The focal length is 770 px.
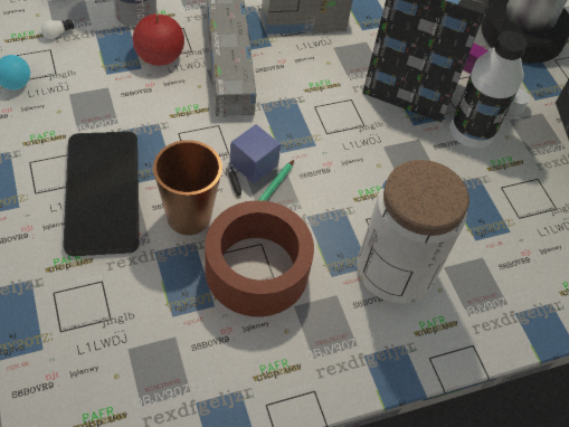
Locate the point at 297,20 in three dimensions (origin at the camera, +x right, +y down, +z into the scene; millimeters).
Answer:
(17, -242, 961)

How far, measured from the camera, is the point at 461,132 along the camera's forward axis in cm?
88.9

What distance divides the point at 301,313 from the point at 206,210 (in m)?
0.14

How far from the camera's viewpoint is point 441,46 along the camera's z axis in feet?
2.72

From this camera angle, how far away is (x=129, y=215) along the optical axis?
795 millimetres

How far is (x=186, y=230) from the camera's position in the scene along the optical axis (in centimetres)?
78.8

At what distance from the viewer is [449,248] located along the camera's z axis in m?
0.70

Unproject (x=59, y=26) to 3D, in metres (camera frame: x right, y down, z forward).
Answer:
(-0.273, -0.227, 0.925)

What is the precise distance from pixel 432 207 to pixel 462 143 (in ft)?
0.83

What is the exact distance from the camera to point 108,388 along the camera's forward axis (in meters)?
0.70

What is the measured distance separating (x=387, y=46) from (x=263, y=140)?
0.18 m

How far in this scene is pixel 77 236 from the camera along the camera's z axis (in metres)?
0.78

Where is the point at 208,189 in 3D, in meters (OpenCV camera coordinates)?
(-0.072, -0.023, 0.726)

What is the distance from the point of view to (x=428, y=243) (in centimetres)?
67.3

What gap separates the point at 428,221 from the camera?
661mm
